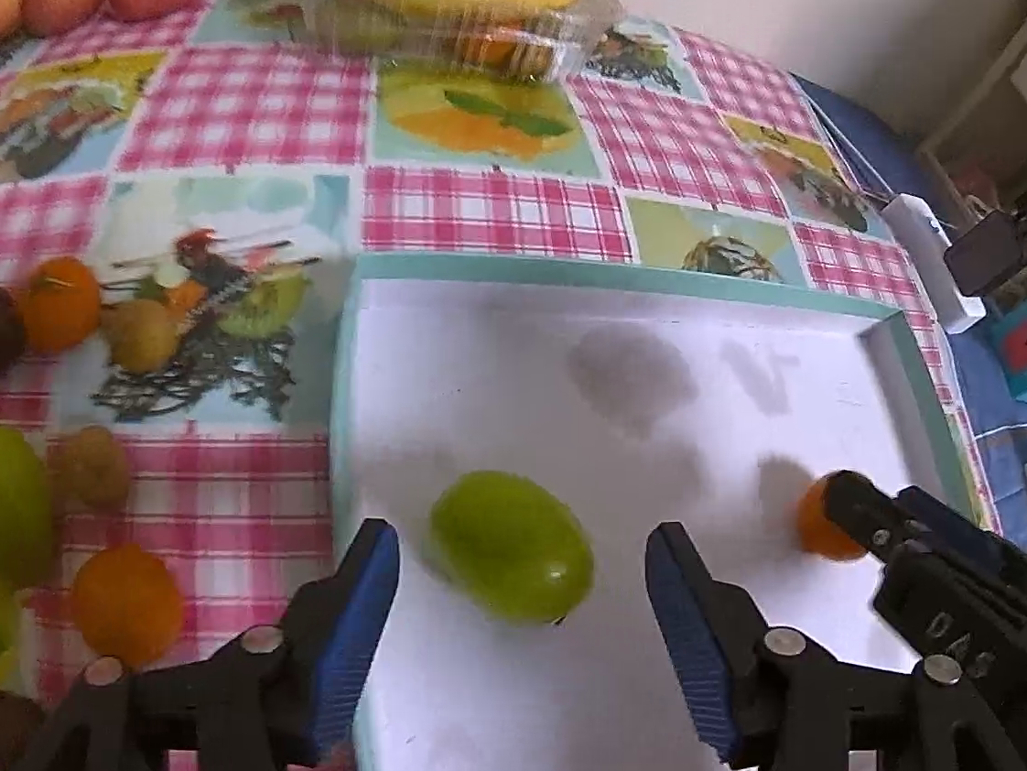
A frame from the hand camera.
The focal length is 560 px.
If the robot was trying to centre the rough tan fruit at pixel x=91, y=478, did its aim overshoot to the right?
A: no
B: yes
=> B
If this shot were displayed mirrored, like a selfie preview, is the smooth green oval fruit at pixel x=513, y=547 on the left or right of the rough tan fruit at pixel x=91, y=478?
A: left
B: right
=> A
